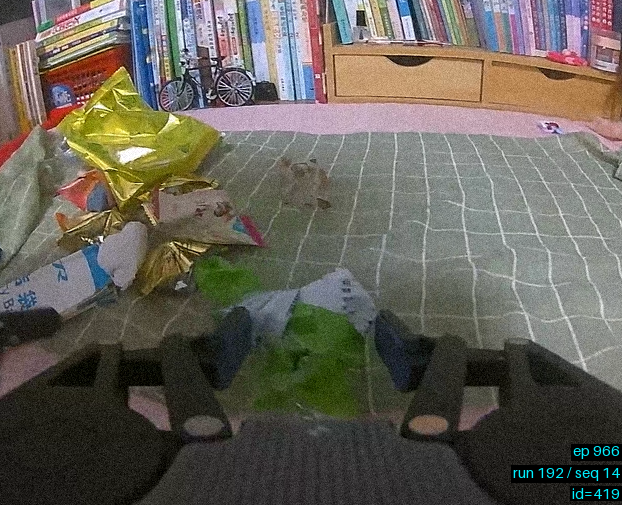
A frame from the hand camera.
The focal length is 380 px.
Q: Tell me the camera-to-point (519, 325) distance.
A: 18.5 cm
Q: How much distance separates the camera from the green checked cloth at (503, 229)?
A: 26.0 cm
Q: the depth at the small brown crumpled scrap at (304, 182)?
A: 30.9 cm
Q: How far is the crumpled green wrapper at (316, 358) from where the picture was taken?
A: 12.8 cm
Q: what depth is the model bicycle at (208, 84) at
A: 61.8 cm
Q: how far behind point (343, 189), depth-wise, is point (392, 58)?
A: 20.4 cm
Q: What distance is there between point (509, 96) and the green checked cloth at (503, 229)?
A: 37.0 cm
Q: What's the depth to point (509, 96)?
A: 50.5 cm
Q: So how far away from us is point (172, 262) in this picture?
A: 23.2 cm
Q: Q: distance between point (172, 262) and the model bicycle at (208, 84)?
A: 49.8 cm
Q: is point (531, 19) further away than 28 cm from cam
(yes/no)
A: yes
